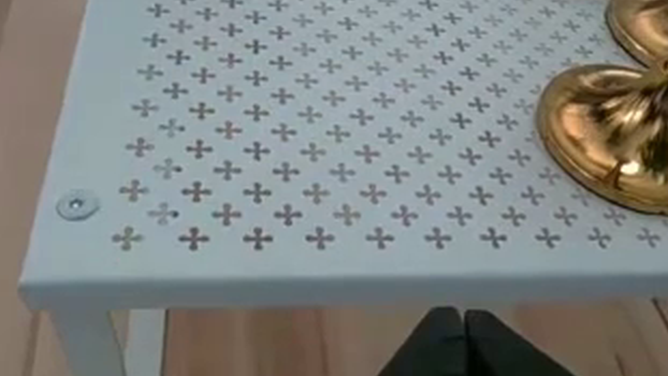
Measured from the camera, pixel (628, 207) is 8.0 inches away.
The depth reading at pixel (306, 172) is 7.9 inches.
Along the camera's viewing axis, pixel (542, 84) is 9.4 inches out.
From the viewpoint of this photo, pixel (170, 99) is 8.4 inches away.
